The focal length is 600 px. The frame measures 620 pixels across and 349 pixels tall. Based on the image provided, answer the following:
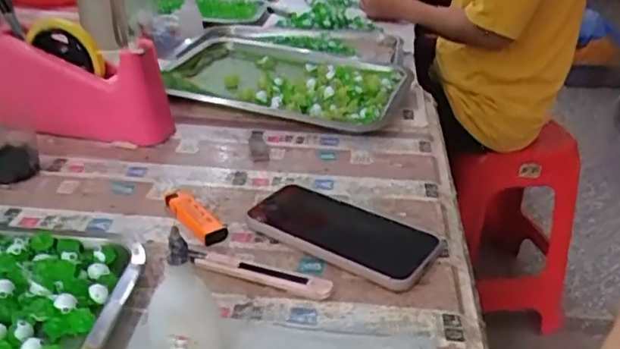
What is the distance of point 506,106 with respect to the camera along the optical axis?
125.6 centimetres

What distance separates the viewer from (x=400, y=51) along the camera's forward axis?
3.334 feet

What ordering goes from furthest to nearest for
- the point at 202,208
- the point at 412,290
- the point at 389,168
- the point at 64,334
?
the point at 389,168 > the point at 202,208 > the point at 412,290 > the point at 64,334

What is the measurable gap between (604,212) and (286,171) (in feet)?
6.37

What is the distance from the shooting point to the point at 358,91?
0.77 metres

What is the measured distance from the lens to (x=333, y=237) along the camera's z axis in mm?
534

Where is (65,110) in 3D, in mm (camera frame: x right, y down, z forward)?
(-288, -76, 711)

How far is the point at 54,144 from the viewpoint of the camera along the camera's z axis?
2.282 feet

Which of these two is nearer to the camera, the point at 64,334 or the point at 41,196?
the point at 64,334

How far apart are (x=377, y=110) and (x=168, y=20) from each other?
1.570 ft

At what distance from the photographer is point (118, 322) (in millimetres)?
425

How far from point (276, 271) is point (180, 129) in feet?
1.03

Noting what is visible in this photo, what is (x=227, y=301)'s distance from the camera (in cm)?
45.2

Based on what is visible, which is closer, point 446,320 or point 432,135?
point 446,320

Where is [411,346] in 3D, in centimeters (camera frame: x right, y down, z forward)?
(7.0, 11.7, 41.2)

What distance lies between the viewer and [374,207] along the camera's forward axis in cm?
57.0

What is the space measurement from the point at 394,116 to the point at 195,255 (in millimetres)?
343

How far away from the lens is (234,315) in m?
0.44

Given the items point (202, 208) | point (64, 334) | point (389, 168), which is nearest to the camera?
point (64, 334)

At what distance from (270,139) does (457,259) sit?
280 millimetres

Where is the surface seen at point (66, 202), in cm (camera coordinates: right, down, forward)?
(-23.4, 2.7, 58.0)

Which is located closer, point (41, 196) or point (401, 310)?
point (401, 310)

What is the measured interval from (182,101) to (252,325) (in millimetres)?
409
